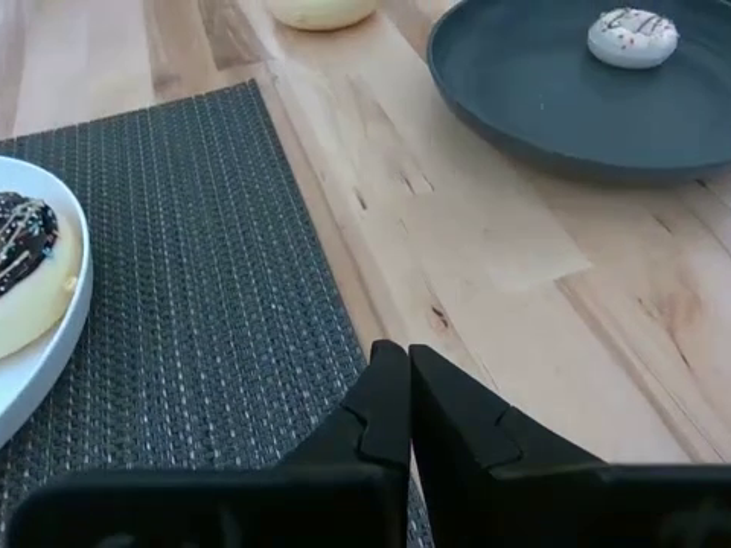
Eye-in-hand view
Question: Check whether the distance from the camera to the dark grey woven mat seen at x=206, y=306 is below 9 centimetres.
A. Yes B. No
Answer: B

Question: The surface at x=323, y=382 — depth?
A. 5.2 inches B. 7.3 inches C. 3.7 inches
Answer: B

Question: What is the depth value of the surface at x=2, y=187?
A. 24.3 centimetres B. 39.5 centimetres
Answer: A

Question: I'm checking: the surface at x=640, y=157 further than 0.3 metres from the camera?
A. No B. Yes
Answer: A

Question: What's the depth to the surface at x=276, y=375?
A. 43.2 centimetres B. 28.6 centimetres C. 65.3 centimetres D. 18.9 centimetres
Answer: D

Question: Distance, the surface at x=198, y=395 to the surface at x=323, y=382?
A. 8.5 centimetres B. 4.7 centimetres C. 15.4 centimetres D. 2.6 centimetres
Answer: B

